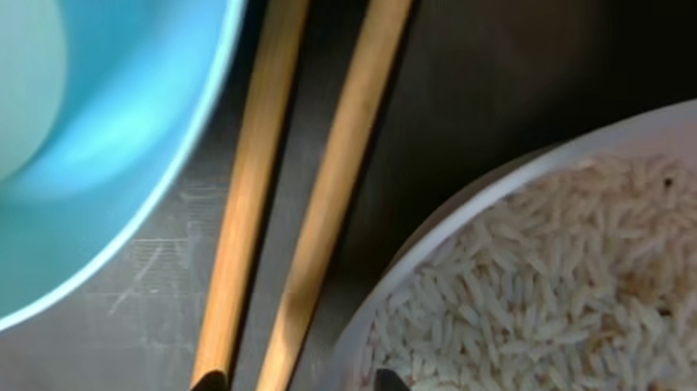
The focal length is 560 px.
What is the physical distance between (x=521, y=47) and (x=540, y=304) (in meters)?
0.05

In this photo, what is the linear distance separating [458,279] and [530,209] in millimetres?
20

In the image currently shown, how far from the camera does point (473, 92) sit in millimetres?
114

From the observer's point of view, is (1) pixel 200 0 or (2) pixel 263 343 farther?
(2) pixel 263 343

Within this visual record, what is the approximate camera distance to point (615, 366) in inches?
4.46

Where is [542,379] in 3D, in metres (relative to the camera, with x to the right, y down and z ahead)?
(0.038, 0.037, 0.113)

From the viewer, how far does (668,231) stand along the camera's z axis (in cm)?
11.2

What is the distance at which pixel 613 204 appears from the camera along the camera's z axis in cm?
11.2

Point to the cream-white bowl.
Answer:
[340,372]

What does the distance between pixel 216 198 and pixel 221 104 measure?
2.0cm

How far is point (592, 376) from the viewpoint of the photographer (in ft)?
0.37

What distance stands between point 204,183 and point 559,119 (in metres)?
0.07

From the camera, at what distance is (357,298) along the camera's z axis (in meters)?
0.12

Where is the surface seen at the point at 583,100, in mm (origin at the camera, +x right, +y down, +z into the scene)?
(45, -18, 114)

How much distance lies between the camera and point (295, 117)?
11.4cm

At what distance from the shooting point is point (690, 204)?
0.11 m
